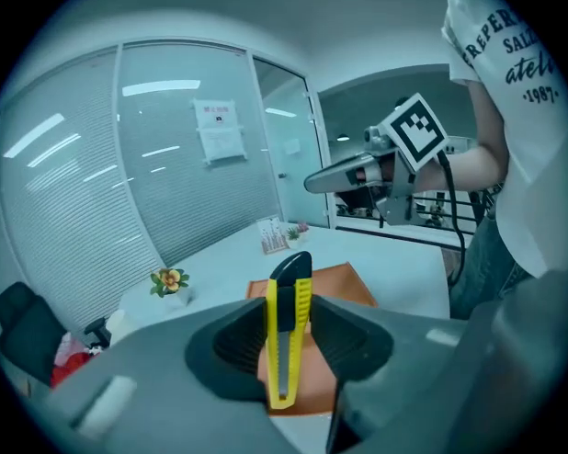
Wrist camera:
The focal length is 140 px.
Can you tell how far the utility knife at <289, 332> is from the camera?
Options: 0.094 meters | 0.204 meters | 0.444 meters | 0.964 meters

0.094 meters

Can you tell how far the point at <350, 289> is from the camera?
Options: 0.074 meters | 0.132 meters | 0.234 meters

0.234 meters

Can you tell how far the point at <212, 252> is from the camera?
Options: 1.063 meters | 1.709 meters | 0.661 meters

0.661 meters

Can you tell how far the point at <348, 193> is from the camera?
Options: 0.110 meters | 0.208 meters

0.208 meters

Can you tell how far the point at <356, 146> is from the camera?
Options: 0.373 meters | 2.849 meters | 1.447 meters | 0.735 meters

2.849 meters

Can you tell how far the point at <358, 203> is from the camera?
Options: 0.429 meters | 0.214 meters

0.214 meters

